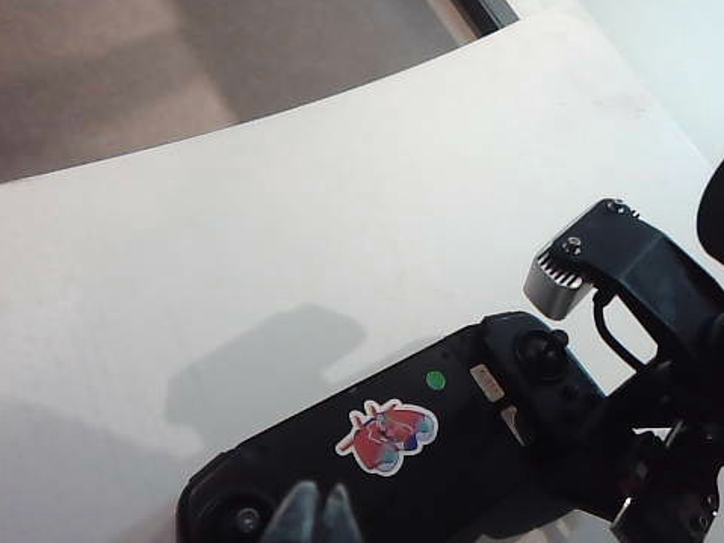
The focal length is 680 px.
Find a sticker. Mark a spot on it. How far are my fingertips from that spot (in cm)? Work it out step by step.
Where the fingertips would meet: at (319, 517), depth ≈ 9.5 cm
Sticker: at (392, 430), depth ≈ 31.7 cm
Ahead = object depth - fingertip depth = 31.7 - 9.5 = 22.2 cm
Right of the fingertips ≈ 1.2 cm
Down from the fingertips ≈ 4.9 cm
Total distance = √(ahead² + right² + down²) = √(22.2² + 1.2² + 4.9²) = 22.8 cm
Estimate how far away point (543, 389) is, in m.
0.342
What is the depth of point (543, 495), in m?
0.337
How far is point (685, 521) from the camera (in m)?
0.278
